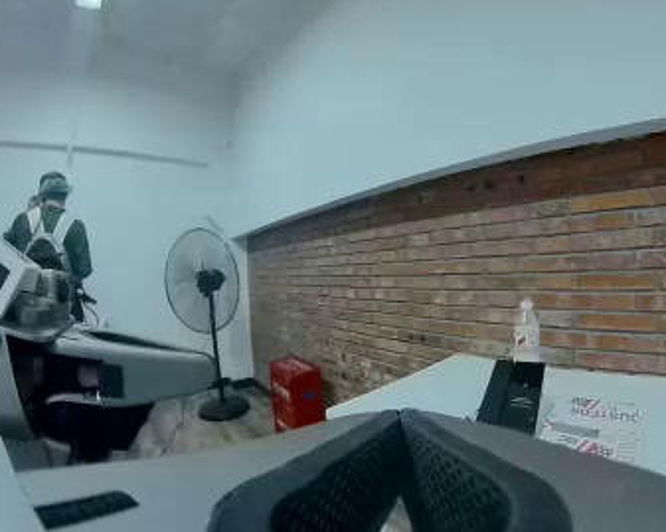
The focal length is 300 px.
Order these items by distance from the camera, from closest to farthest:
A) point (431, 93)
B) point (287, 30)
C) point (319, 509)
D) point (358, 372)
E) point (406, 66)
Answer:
1. point (319, 509)
2. point (431, 93)
3. point (406, 66)
4. point (358, 372)
5. point (287, 30)

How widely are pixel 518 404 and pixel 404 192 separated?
3.243 ft

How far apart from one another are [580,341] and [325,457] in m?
0.96

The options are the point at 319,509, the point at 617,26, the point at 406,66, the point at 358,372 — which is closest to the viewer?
the point at 319,509

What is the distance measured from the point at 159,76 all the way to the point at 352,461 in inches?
141.92

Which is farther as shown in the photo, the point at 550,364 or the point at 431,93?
the point at 431,93

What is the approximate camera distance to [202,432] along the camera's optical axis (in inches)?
78.20

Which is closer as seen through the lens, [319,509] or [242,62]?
[319,509]

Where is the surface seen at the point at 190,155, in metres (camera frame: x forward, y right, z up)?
(2.742, -1.385, 1.036)

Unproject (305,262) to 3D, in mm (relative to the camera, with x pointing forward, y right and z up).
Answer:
(1976, -182, 26)

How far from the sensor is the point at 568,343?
710 mm

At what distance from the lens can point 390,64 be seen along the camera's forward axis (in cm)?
113.4

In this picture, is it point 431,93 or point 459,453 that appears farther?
point 431,93

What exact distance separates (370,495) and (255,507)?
0.05 metres

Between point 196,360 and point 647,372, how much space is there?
100.9 centimetres

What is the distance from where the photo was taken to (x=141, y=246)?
8.265 feet

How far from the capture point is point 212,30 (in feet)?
7.55

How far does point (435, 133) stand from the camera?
956 millimetres

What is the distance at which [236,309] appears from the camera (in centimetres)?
287.3

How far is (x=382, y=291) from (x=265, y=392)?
72.26 inches

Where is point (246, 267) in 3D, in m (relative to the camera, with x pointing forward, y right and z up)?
(2.918, -0.841, -0.019)

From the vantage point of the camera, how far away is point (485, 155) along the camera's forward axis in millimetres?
805

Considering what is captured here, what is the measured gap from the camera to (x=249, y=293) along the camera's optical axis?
2.84m
